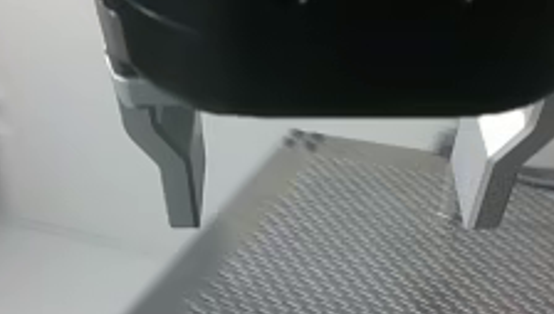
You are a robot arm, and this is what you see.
Can you see whether pixel <476, 295> or pixel <53, 221> is farther from the camera?
It would be pixel <53, 221>.
From the camera, how far is pixel <142, 263> (centimetres)?
194.8 centimetres or so.
i need the depth for pixel <317, 154>
Report lengths in centimetres.
The depth is 98.5 centimetres.
camera to pixel <349, 211> distance pls
Report lengths in centimetres.
Estimated at 85.7 centimetres.
Estimate how far from the lens pixel <216, 241> is. Report lengths in centimetres.
That's 80.3 centimetres.
What is the distance between the camera and pixel <127, 292> (centimetres)?
I'd say 183.6 centimetres.
Between pixel <142, 263> and pixel <317, 154>, what's the distance (centimetres)?
Roughly 108.2 centimetres in a straight line.
